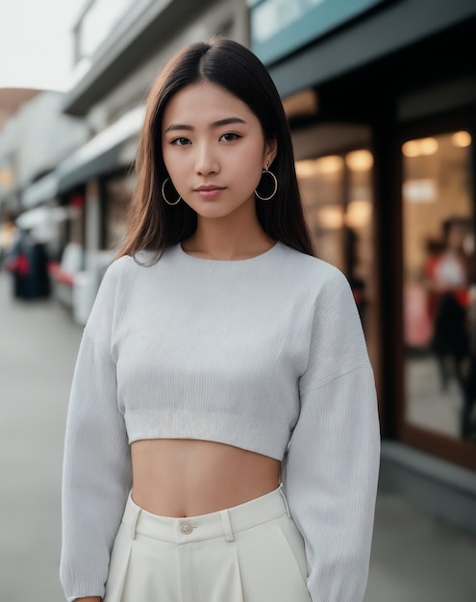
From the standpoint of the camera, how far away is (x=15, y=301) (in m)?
19.6

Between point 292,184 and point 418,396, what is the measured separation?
161 inches

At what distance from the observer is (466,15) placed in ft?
10.2

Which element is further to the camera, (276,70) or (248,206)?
(276,70)

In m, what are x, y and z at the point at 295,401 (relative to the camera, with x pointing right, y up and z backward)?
(0.12, -0.20, -1.52)

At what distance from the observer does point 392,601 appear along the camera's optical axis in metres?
3.53

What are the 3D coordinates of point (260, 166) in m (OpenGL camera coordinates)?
(0.05, 0.28, -1.55)

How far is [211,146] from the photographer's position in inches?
57.7

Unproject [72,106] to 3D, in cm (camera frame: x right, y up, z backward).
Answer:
(-415, 488, -1880)

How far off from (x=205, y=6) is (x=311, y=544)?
29.1ft

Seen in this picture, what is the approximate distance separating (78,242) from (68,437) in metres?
19.5

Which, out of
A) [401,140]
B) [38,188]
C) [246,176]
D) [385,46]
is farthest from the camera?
[38,188]

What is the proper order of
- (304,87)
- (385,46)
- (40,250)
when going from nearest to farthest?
1. (385,46)
2. (304,87)
3. (40,250)

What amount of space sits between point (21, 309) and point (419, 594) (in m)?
15.5

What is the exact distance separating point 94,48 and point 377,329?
14823mm

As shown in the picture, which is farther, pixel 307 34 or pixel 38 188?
pixel 38 188

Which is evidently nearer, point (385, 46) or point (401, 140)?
point (385, 46)

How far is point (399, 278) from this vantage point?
18.4ft

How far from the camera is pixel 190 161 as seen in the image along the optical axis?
4.86 feet

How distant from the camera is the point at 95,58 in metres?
16.1

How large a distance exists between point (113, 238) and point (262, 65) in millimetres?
14495

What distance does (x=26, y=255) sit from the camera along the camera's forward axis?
1866 cm

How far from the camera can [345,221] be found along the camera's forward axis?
606 centimetres
